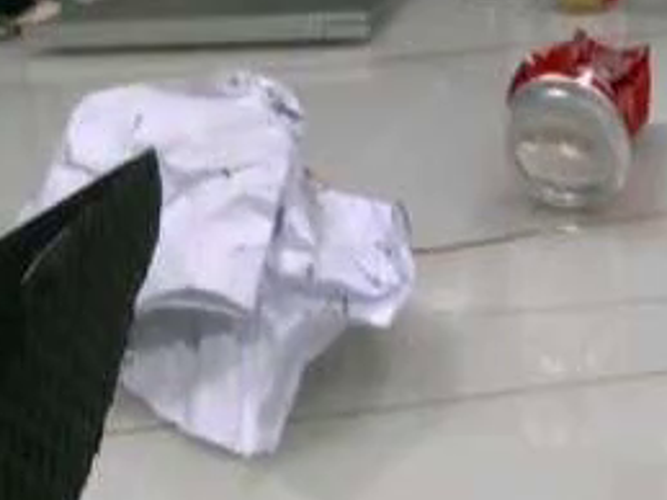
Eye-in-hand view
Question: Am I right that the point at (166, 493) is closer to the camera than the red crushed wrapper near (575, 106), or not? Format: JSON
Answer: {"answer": true}

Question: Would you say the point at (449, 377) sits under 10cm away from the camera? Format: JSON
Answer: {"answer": false}

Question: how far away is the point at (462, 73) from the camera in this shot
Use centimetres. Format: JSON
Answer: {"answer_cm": 56.5}

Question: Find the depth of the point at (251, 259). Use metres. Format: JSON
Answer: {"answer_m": 0.266}

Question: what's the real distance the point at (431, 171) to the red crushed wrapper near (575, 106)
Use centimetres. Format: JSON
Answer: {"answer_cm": 10.4}

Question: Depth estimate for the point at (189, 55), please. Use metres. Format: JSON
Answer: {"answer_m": 0.677}

